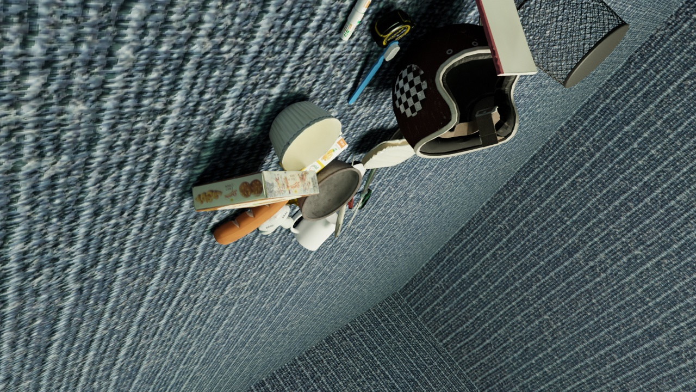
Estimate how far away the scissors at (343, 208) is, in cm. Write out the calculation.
Opposite edges: (354, 155), (335, 238)
Real span across the line of sight: about 19.2 cm
Span in pixels = sqrt((354 - 335)^2 + (238 - 155)^2) = 85 px
Focal length: about 500 px
Depth = focal length * real span / span in pixels = 500 * 19.2 / 85 = 112.9 cm
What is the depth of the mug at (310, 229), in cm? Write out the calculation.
Opposite edges: (299, 243), (336, 212)
Real span across the line of sight: about 11.4 cm
Span in pixels = sqrt((336 - 299)^2 + (243 - 212)^2) = 48 px
Depth = focal length * real span / span in pixels = 500 * 11.4 / 48 = 118.8 cm
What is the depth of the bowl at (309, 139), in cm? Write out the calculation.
Opposite edges: (331, 115), (280, 166)
Real span across the line of sight: about 11.4 cm
Span in pixels = sqrt((331 - 280)^2 + (166 - 115)^2) = 72 px
Depth = focal length * real span / span in pixels = 500 * 11.4 / 72 = 79.2 cm
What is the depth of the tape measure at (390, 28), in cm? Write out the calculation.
Opposite edges: (373, 38), (409, 16)
Real span across the line of sight: about 6.5 cm
Span in pixels = sqrt((409 - 373)^2 + (38 - 16)^2) = 42 px
Depth = focal length * real span / span in pixels = 500 * 6.5 / 42 = 77.4 cm
